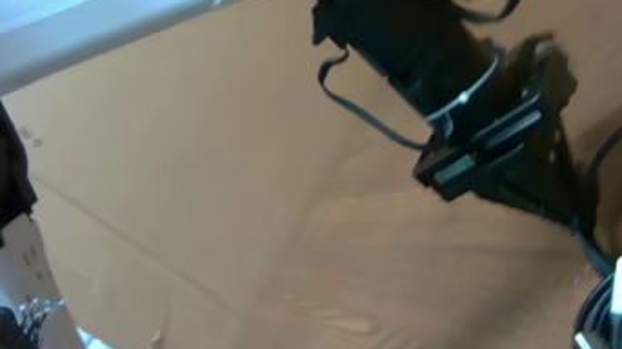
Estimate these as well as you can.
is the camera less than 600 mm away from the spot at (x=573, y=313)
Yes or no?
Yes.
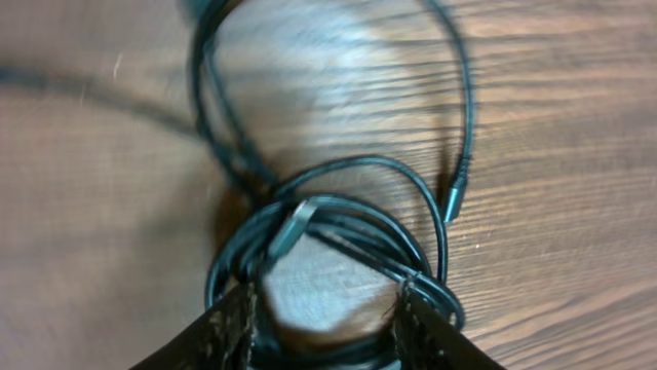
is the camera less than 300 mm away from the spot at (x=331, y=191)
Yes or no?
Yes.
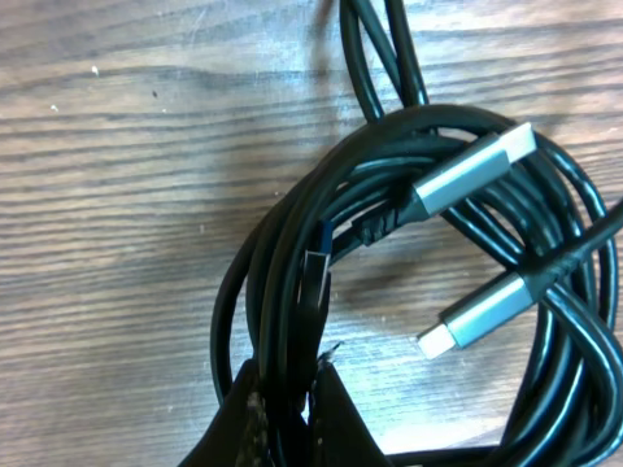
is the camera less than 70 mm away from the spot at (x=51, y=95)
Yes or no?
No.
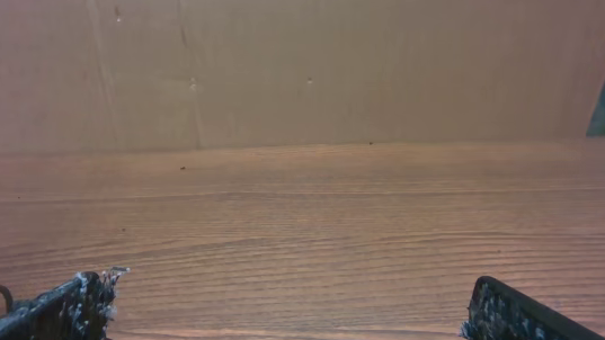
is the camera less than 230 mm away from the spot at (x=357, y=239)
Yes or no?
No.
